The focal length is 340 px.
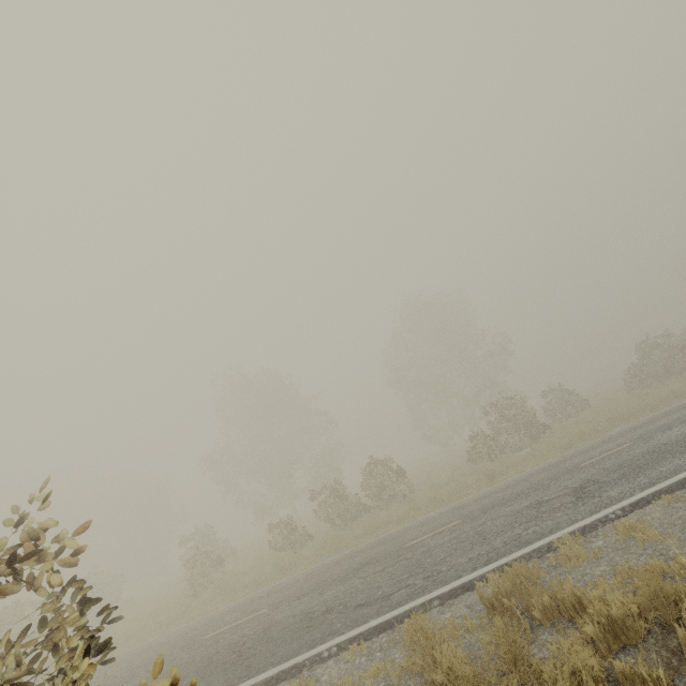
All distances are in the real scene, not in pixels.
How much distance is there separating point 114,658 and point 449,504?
512 inches

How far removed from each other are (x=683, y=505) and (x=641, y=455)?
136 inches

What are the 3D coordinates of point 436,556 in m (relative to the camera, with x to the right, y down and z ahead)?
(2.16, 4.92, 7.89)

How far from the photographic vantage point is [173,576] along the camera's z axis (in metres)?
32.3

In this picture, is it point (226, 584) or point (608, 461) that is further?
point (226, 584)

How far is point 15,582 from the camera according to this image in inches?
115

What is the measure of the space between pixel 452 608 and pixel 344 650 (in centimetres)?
198

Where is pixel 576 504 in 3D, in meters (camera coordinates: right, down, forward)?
(5.15, 3.56, 7.58)

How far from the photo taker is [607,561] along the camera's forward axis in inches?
209

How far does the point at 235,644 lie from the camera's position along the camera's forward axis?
7676mm

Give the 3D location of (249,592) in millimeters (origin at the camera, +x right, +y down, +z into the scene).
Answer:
(-3600, 9565, 13164)

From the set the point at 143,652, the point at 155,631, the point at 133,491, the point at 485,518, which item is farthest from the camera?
the point at 133,491

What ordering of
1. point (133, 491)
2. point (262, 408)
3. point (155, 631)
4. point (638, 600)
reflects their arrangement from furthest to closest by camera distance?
point (133, 491), point (262, 408), point (155, 631), point (638, 600)

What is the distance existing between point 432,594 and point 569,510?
356 cm

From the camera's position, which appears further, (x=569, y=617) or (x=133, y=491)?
(x=133, y=491)

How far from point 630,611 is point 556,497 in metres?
5.29

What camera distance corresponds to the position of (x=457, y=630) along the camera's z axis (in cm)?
505

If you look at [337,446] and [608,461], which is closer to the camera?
[608,461]

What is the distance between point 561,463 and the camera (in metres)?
11.9

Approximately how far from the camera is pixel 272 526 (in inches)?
714
